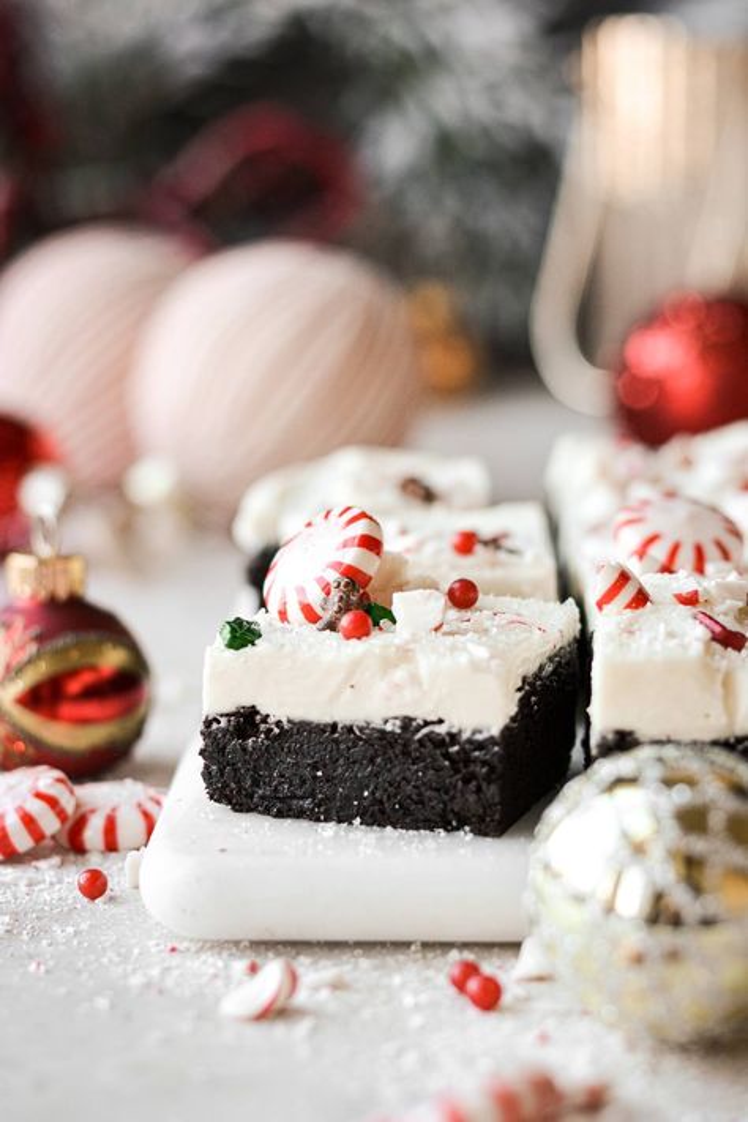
closer to camera: the marble serving board or the blurred ornament at <272, 368>?
a. the blurred ornament
b. the marble serving board
-> b
Find the distance between the dark chocolate brownie base at <400, 764> and the camera.
a. 40.0 cm
b. 180.7 cm
c. 109.3 cm
d. 66.1 cm
-> a
In this picture, how far from the camera is the white frosting layer at <393, 666>?
a. 67.8 cm
b. 39.8 cm
-> b
Which one is more in the foreground, the surface at <673, 892> or the red and white striped candy at <676, 535>?
a. the surface at <673, 892>
b. the red and white striped candy at <676, 535>
-> a
What is the distance between the marble serving board at <327, 876> and the surface at <673, 892>, measured point to point?
a. 6.4 cm
b. 4.3 cm
-> a
does the surface at <417, 946> exceed 20 cm in distance from the camera
a. No
b. Yes
-> b
depth of the surface at <191, 127>
a. 48.7 cm
b. 85.5 cm
-> b
is the surface at <133, 22> closer than 64 cm to the camera
a. No
b. Yes
-> a
